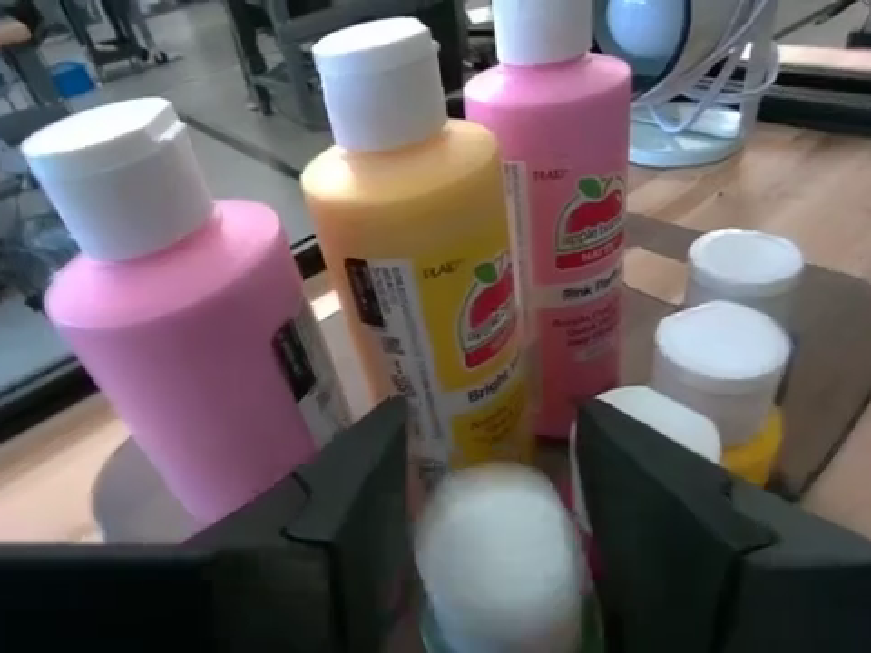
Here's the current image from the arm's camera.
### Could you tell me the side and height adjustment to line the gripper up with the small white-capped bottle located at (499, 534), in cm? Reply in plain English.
Pointing the fingers straight at the small white-capped bottle located at (499, 534) calls for a shift of 0.0cm right and 0.8cm down.

